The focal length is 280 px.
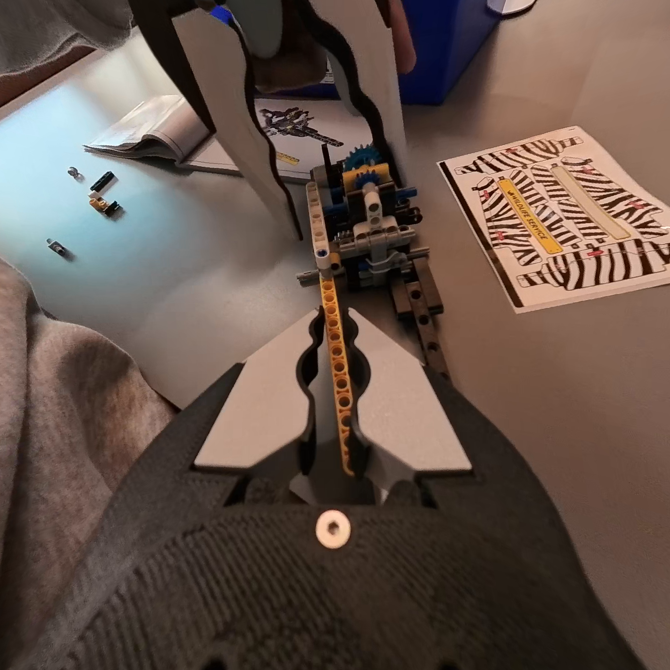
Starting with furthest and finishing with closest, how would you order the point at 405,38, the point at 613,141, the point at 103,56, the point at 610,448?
the point at 103,56
the point at 613,141
the point at 405,38
the point at 610,448

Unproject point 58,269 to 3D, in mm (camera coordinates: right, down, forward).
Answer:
(-244, -58, 248)

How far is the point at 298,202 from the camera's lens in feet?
0.762

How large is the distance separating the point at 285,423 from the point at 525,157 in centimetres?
25.7

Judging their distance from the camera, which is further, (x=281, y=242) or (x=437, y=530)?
(x=281, y=242)

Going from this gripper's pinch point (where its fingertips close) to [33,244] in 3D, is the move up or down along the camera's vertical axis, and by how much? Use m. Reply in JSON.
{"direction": "up", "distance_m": 0.074}

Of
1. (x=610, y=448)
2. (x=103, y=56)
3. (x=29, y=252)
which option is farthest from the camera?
(x=103, y=56)

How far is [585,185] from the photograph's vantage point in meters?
0.186

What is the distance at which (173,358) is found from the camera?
18.1 centimetres

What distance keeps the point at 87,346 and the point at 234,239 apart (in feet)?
0.403

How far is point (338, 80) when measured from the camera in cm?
16.4

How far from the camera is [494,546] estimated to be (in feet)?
0.157

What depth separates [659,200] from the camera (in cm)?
17.0

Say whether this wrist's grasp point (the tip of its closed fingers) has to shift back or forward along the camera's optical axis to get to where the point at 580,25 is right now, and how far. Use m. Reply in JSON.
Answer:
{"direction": "forward", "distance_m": 0.130}

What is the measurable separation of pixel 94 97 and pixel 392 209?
1.964ft

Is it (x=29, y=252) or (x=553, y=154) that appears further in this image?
(x=29, y=252)

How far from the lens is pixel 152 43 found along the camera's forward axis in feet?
0.392

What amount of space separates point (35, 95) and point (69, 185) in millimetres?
409

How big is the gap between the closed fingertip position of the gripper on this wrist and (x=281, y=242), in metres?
0.092

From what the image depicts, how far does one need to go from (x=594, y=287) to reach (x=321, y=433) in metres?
0.167

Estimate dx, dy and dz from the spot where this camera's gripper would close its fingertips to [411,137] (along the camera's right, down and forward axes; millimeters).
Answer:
(67, -158, 94)

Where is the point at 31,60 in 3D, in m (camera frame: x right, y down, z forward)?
(-0.212, -0.192, 0.196)

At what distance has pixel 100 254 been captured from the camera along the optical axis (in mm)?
247

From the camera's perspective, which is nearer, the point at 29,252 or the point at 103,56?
the point at 29,252

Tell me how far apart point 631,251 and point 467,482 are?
0.185m

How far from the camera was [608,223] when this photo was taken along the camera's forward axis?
169mm

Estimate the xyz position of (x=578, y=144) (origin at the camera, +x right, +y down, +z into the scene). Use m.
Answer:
(0.177, -0.138, 0.204)
